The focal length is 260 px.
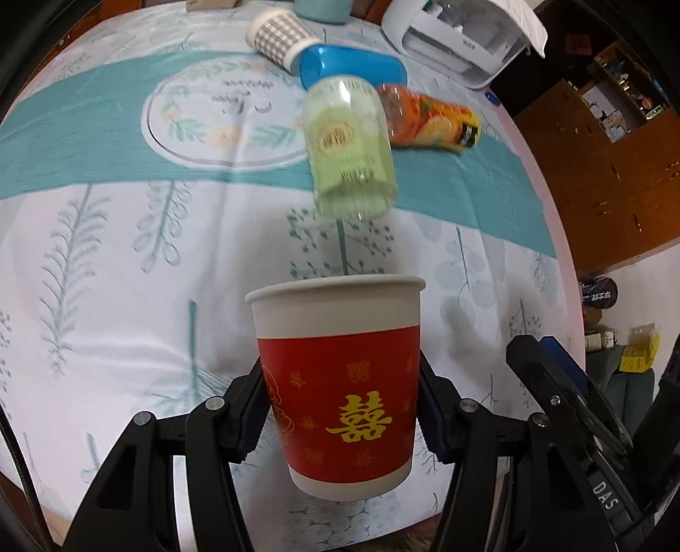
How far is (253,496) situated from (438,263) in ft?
0.748

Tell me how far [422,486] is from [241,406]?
178 mm

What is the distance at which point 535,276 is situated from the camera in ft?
0.929

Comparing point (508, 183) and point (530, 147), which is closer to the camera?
point (508, 183)

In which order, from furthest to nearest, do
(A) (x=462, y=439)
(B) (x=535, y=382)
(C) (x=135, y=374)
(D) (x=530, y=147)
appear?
(D) (x=530, y=147), (C) (x=135, y=374), (B) (x=535, y=382), (A) (x=462, y=439)

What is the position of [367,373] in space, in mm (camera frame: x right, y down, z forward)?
(8, 24, 70)

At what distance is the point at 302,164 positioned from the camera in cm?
19.2

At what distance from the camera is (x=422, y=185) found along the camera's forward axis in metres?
0.235

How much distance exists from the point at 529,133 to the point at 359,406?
2291 millimetres

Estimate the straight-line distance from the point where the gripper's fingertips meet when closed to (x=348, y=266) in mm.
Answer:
73

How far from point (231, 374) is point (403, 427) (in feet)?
0.339

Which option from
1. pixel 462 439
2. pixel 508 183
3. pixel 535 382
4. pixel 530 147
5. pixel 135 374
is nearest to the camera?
pixel 462 439

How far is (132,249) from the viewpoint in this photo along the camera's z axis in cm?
13.0

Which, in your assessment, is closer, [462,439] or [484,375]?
[462,439]

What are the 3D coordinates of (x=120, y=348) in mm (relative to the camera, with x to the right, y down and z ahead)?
(-131, 36, 114)

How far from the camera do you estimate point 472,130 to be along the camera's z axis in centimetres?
22.2

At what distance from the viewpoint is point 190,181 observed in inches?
6.11

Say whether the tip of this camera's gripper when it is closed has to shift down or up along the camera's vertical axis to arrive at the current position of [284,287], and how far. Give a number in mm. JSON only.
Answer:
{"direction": "up", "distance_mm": 35}

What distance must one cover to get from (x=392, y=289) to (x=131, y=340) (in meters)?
0.149

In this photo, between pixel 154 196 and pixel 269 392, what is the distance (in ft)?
0.517

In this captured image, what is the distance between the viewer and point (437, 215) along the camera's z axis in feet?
0.757

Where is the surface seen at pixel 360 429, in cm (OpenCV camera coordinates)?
(0.6, 4.2, 6.9)

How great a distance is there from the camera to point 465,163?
282 mm

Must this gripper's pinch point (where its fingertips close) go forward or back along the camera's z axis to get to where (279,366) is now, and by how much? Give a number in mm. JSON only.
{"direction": "back", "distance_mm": 55}

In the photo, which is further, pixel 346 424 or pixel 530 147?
pixel 530 147

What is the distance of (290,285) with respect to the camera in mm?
71

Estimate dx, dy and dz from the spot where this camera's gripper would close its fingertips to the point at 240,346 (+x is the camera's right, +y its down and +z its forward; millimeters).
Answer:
(-57, -1, 13)
